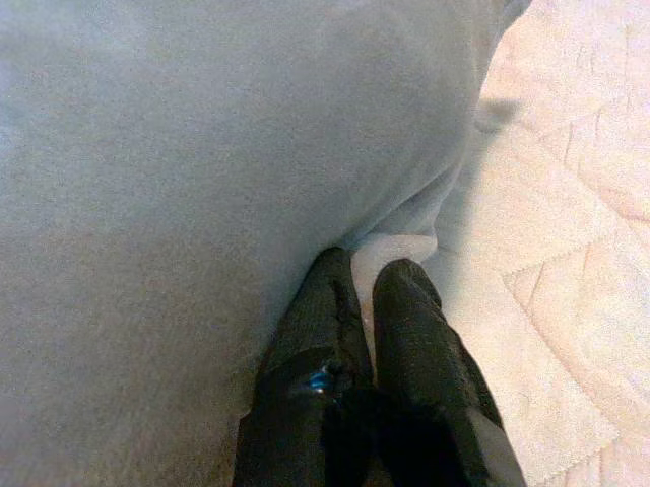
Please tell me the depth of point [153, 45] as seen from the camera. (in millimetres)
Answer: Close to 76 mm.
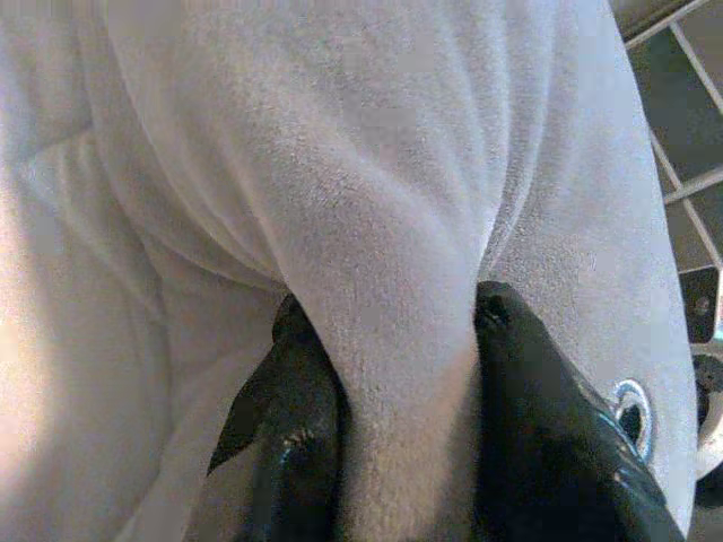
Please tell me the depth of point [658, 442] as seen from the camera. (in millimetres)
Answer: Close to 109 mm.
